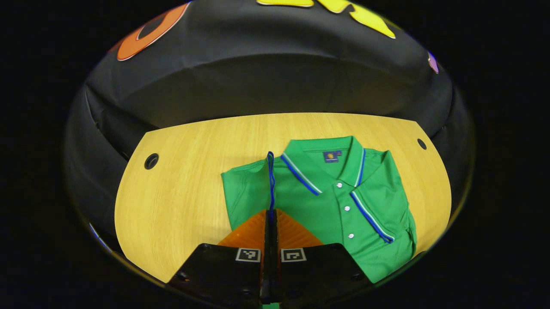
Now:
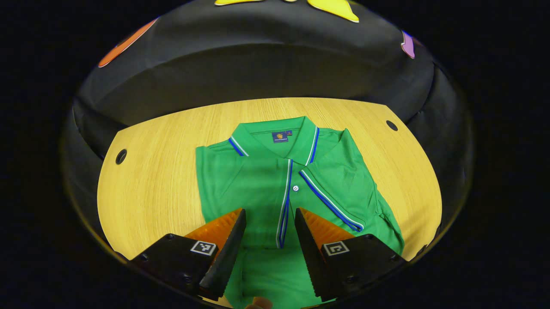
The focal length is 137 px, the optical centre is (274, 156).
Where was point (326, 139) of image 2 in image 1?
[371, 160]
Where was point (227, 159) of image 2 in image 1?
[281, 177]
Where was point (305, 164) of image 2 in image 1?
[354, 185]
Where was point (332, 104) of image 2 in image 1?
[371, 121]
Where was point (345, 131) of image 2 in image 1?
[388, 153]
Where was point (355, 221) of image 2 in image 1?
[388, 234]
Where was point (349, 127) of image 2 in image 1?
[388, 147]
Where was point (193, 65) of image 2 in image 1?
[238, 72]
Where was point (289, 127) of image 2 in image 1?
[339, 147]
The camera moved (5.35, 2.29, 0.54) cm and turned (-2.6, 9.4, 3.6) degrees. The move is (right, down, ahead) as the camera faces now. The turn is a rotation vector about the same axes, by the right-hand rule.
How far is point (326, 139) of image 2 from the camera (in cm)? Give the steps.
In image 1: (371, 160)
Lens distortion: too large to triangulate
Depth by eye ≈ 24.7 cm
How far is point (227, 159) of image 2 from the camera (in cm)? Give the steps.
In image 1: (281, 177)
Lens distortion: small
With the camera's turn undone = (281, 177) rotated by (2.6, -9.4, -3.6) degrees = (260, 171)
Disparity in x = 260 − 227 = 33 px
Pixels from centre = 260 − 274 = -14 px
Depth = (focal length × move right − pixels from centre × move ahead) / disparity = (137 × 5.35 − (-14) × 0.54) / 33 = (732.95 − (-7.56)) / 33 = 740.51 / 33 = 22.4 cm
